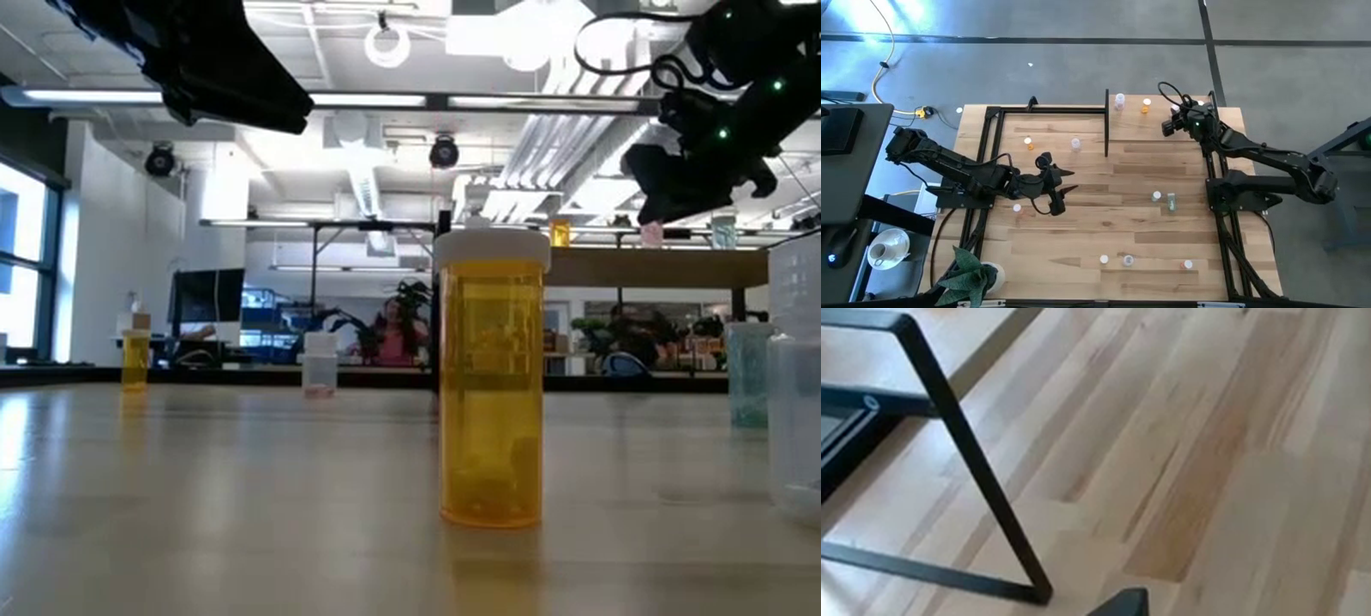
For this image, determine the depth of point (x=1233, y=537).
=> 0.365 meters
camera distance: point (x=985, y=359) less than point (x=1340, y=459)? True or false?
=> true
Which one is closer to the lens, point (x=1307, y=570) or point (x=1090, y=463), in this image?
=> point (x=1307, y=570)
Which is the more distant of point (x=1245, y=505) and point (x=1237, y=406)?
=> point (x=1237, y=406)
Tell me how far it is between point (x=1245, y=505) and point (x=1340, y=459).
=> 0.072 meters
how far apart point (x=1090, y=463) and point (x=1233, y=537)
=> 0.124 meters
